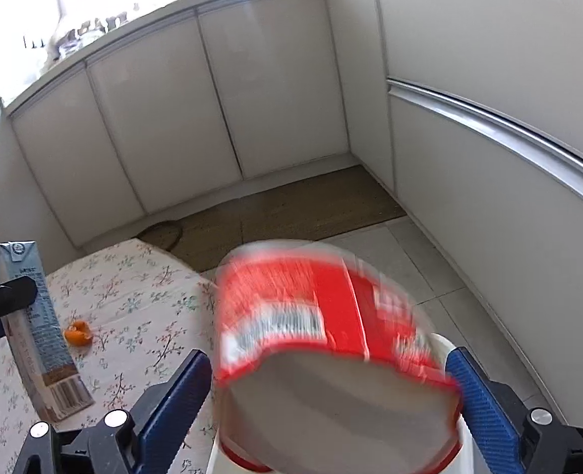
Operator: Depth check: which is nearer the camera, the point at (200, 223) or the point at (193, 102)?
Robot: the point at (193, 102)
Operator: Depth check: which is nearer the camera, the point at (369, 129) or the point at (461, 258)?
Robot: the point at (461, 258)
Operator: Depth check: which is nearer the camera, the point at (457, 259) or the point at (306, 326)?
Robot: the point at (306, 326)
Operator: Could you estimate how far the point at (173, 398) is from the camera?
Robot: 79mm
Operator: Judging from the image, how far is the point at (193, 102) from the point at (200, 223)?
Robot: 432mm
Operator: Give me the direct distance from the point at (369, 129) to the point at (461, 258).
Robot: 489mm
